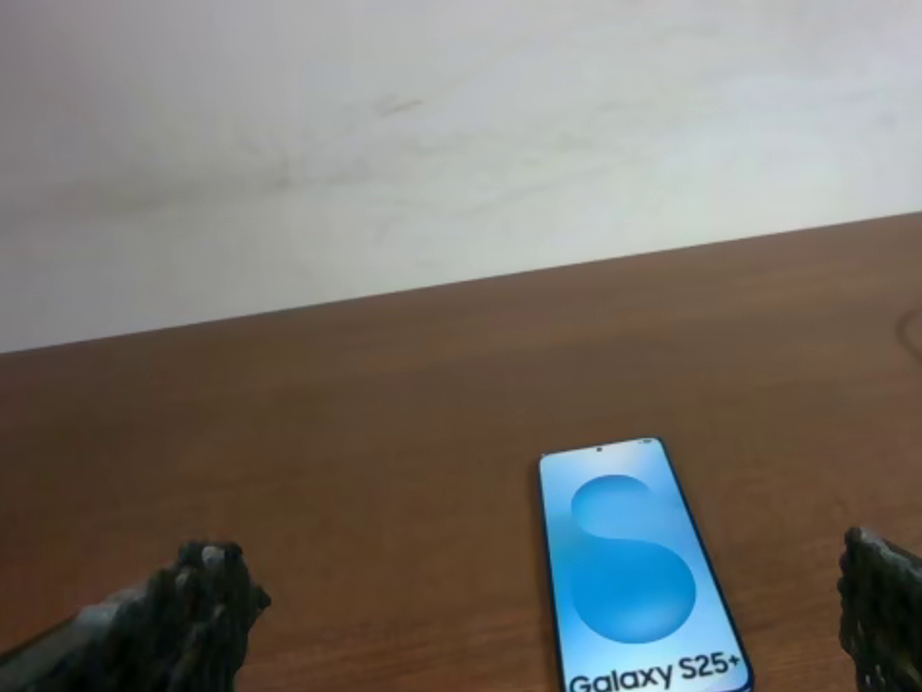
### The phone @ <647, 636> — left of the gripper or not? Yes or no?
No.

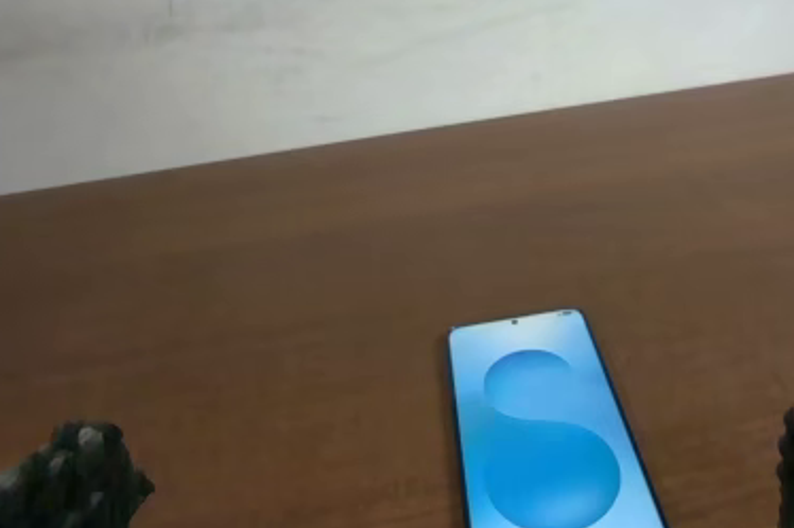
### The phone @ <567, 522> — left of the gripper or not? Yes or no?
No.

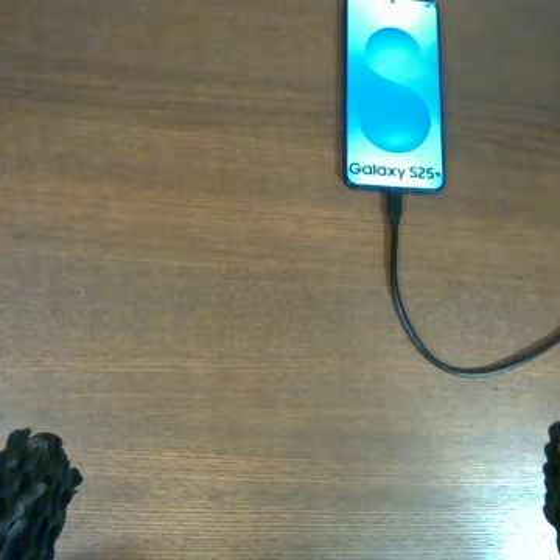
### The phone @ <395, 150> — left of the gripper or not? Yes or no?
No.

